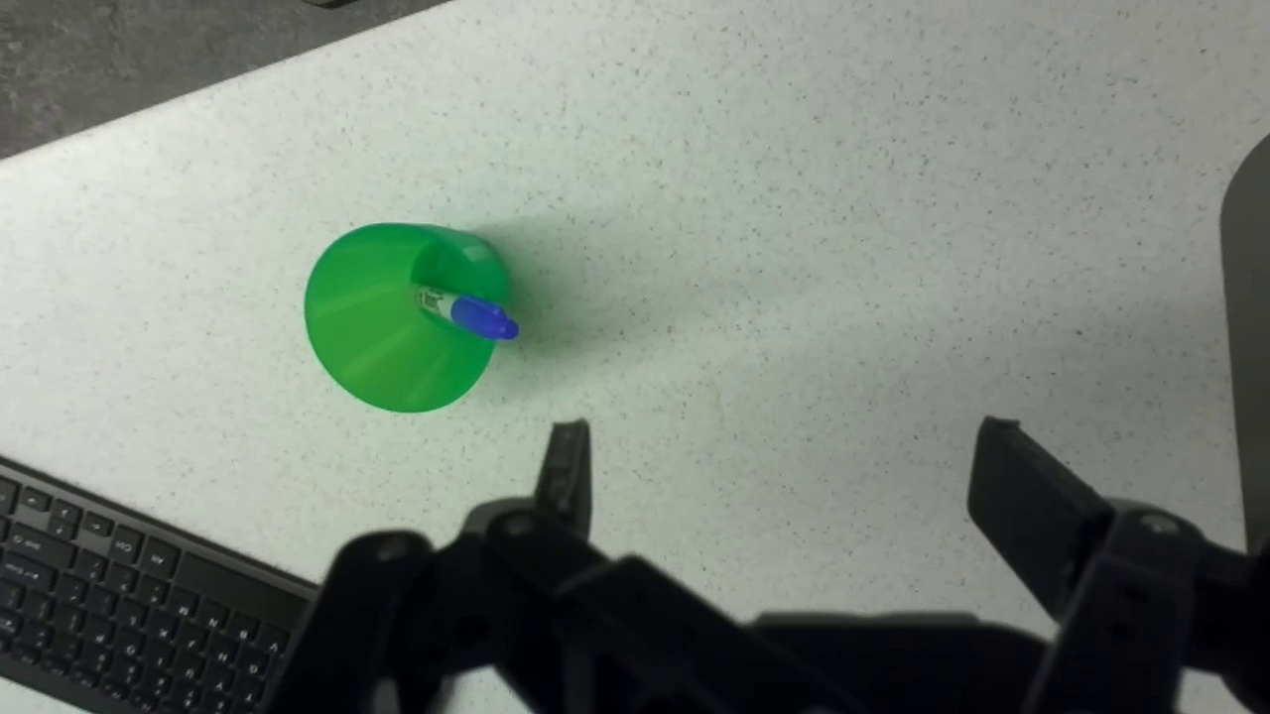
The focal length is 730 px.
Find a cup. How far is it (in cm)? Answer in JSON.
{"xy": [383, 342], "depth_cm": 30.0}
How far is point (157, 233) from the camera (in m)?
0.380
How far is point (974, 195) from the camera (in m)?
0.337
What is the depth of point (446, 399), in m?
0.304
